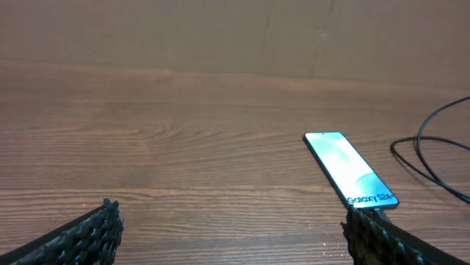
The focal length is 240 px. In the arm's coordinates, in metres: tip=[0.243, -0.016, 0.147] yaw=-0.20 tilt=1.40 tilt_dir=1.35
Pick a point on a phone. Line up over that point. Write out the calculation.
Phone: at (349, 169)
Spot straight below the gripper: below the picture
Error right in the picture ≈ 0.190 m
Error up in the picture ≈ 0.197 m
Picture right, in the arm's axes = (cos(yaw), sin(yaw)) = (cos(-0.20), sin(-0.20)) = (0.980, -0.199)
Picture up, in the arm's axes = (-sin(yaw), cos(yaw)) = (0.199, 0.980)
Move = error right × picture right + error up × picture up = 0.190 × (0.980, -0.199) + 0.197 × (0.199, 0.980) = (0.225, 0.155) m
Goal = tip + move = (0.243, -0.016) + (0.225, 0.155) = (0.468, 0.139) m
Length of the move = √(0.225² + 0.155²) = 0.273 m
Lined up before the move (within 0.02 m)? 0.273 ≥ 0.02, so no
